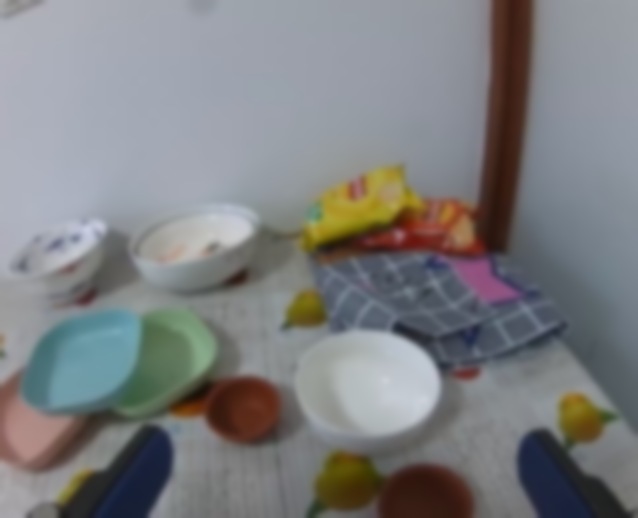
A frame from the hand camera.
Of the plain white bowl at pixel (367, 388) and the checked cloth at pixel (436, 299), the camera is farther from the checked cloth.
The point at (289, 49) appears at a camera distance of 58.1 centimeters.
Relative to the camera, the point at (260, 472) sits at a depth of 30.8 centimeters.
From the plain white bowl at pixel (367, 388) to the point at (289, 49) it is 51.1 centimeters.
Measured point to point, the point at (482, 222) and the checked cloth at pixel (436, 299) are 35.1 centimeters apart.
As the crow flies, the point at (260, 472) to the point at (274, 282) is 29.9 centimeters.
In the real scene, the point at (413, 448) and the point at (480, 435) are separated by 6.5 centimeters, point to point.
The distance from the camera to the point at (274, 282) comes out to 56.8 centimeters.
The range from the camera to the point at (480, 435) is 32.4 centimeters.
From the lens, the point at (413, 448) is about 32.1 centimeters away.
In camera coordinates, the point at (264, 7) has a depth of 54.2 centimeters.
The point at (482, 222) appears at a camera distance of 74.3 centimeters.
